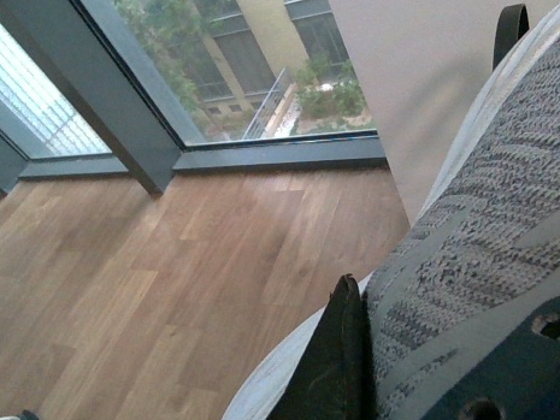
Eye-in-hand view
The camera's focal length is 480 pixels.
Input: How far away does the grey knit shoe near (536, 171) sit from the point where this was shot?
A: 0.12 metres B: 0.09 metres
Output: B
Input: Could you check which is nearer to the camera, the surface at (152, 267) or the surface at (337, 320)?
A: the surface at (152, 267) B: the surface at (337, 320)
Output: B
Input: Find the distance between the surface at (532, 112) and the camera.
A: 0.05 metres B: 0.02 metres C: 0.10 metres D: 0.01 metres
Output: C
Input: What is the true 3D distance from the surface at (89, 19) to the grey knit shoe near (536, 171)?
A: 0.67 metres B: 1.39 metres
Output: B
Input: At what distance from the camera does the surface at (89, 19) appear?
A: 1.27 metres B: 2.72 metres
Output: A
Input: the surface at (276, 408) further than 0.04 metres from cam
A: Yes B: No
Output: A
